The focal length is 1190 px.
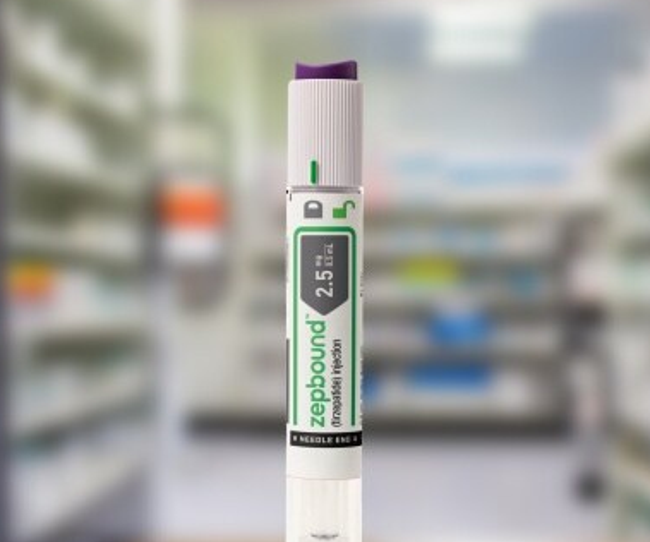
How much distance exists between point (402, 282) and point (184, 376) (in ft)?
6.01

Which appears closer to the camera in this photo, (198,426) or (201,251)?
(201,251)

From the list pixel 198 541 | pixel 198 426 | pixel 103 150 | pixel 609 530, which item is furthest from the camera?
pixel 198 426

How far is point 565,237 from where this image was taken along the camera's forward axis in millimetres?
9102

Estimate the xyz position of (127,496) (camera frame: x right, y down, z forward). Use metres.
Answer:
(-0.94, 1.07, 5.62)

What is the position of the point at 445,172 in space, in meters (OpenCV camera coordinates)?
(0.95, -0.78, 9.44)

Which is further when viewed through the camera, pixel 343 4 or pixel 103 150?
pixel 343 4

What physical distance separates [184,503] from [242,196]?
361 cm

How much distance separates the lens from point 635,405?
4.63 meters

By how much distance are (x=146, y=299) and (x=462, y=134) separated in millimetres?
5138

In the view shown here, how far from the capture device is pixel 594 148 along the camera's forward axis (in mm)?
9454

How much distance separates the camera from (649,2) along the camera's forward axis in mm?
9767

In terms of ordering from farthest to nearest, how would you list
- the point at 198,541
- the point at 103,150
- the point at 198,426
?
the point at 198,426
the point at 103,150
the point at 198,541

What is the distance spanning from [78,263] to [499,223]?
461 centimetres

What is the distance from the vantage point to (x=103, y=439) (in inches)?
221

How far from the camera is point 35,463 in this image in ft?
15.5

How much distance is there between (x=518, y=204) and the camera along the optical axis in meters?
9.30

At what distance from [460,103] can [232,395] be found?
3438mm

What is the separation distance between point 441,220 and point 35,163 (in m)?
5.11

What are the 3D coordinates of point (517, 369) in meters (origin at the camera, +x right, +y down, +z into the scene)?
(1.50, 0.77, 9.21)

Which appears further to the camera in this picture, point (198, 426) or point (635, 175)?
point (198, 426)

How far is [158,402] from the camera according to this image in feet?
20.1

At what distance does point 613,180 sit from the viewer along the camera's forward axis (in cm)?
536
